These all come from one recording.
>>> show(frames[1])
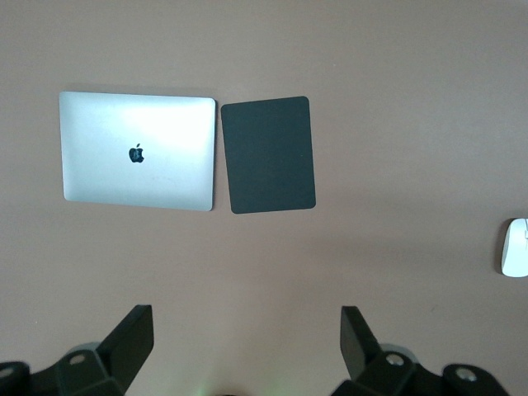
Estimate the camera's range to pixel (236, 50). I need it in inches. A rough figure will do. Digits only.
23

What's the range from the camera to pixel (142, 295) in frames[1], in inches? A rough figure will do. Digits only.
26

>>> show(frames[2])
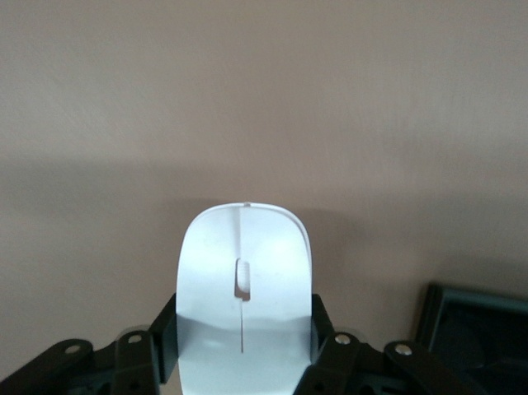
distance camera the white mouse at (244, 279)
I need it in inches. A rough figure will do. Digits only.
5

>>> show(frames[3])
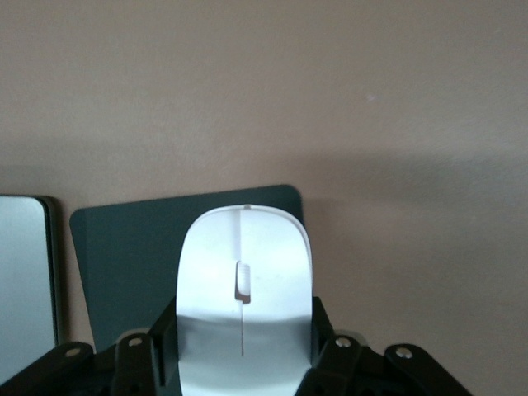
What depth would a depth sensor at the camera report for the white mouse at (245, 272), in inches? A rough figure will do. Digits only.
5

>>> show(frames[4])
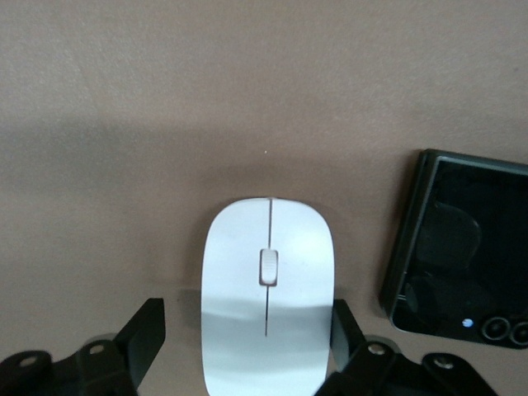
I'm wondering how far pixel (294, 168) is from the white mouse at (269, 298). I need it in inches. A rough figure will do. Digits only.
2

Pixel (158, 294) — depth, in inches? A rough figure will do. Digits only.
6

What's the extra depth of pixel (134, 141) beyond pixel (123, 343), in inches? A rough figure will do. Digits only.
1

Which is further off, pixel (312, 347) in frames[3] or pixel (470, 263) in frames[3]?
pixel (470, 263) in frames[3]

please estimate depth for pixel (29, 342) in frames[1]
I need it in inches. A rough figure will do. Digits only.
28

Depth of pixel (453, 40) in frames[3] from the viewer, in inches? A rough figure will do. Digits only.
8

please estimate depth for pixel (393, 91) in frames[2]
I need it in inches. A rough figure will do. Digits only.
7

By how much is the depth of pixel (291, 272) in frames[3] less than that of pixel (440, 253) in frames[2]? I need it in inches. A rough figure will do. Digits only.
2

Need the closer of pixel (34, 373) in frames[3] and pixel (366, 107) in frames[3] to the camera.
pixel (34, 373) in frames[3]

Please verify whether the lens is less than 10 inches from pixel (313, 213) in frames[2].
yes

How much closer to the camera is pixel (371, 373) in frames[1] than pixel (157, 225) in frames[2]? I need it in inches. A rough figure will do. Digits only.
3

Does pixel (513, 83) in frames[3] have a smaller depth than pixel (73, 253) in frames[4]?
no

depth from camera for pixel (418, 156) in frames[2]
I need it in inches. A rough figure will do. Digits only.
7

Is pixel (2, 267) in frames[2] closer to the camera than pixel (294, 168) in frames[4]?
no

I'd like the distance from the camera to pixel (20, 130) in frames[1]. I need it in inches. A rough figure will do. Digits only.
25

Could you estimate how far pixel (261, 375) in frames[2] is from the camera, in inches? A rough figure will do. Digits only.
5

